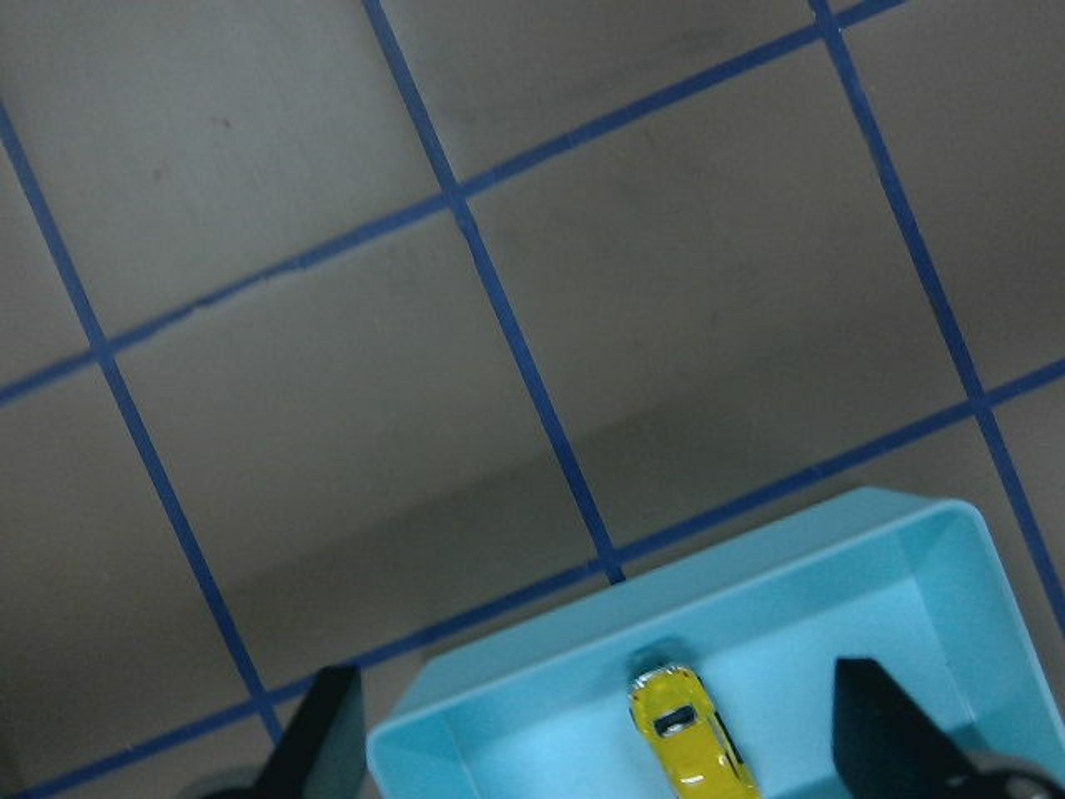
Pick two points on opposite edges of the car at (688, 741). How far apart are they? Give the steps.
Real span ≈ 4.2 cm
Endpoints: (659, 758), (722, 724)
Apparent span = √((722 - 659)² + (758 - 724)²) = 72 px
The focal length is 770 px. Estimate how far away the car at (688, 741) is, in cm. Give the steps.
Distance = focal length · real span / apparent span = 770 · 4.2 / 72 = 44.9 cm
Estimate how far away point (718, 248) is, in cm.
46.0
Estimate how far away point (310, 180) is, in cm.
47.0
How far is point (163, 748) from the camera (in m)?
0.50
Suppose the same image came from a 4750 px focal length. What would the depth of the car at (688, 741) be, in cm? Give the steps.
Distance = focal length · real span / apparent span = 4750 · 4.2 / 72 = 277.1 cm
